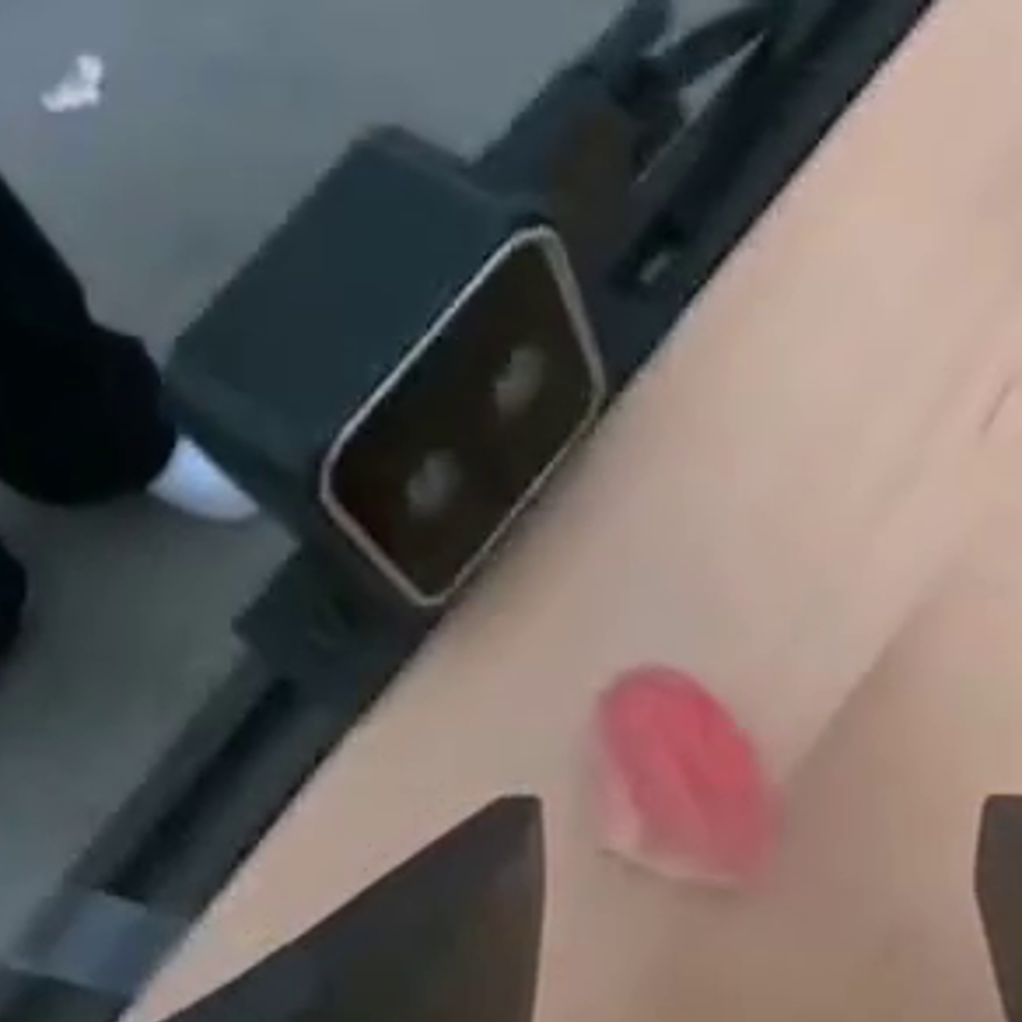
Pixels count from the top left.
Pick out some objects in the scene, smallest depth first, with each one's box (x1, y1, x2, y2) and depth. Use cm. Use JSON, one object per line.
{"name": "black camera", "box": [168, 130, 609, 609], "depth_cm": 12.7}
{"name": "small pink object", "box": [595, 665, 777, 889], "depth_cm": 16.1}

